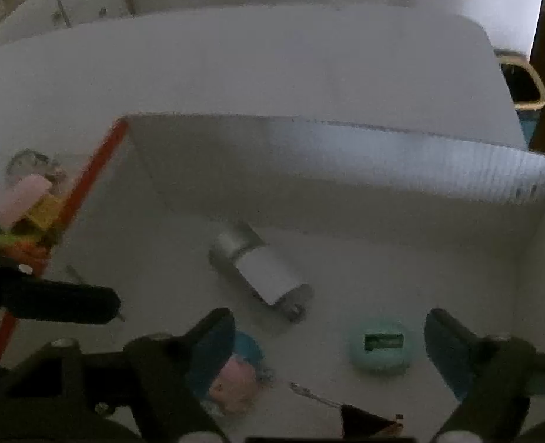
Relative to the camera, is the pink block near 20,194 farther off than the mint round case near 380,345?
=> Yes.
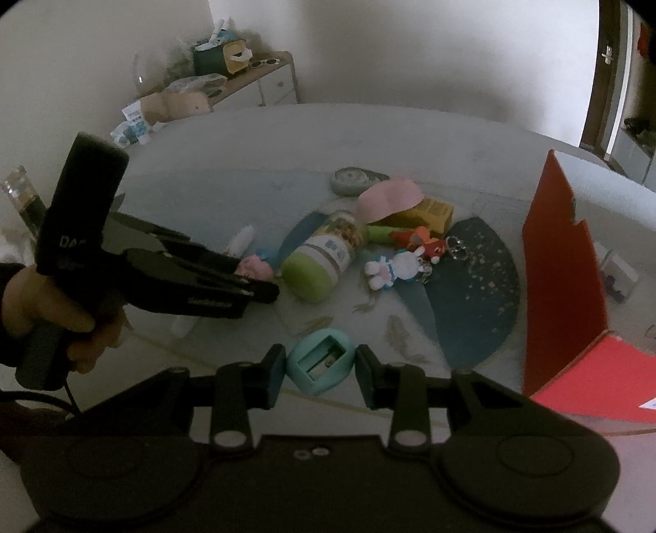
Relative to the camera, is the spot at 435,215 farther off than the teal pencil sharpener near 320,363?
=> Yes.
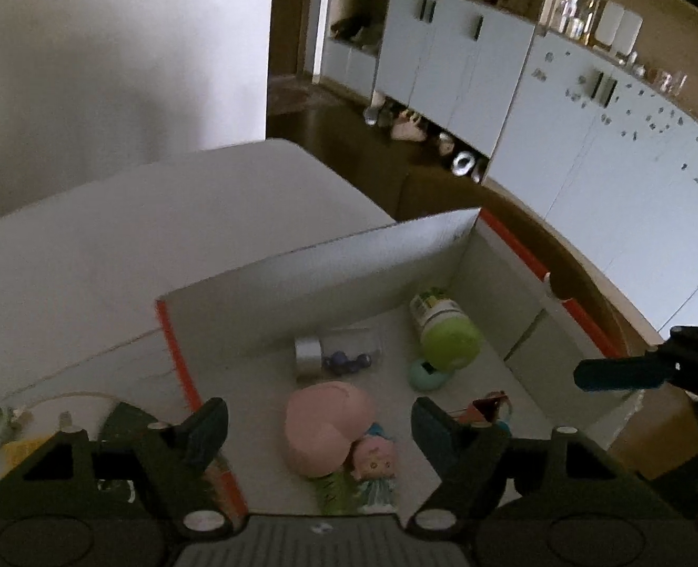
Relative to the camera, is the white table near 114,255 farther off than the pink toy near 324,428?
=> Yes.
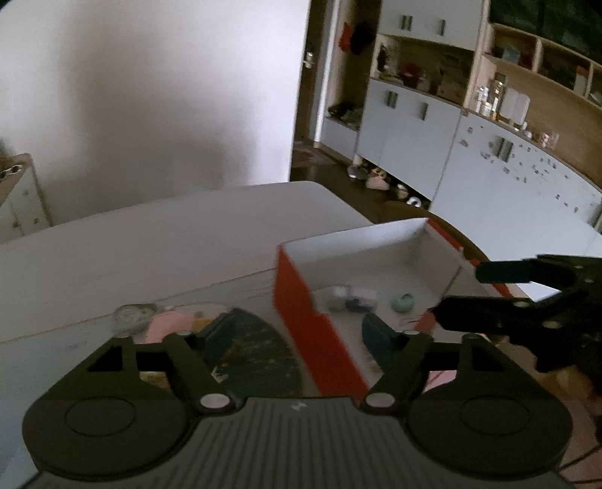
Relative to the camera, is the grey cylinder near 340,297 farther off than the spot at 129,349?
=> Yes.
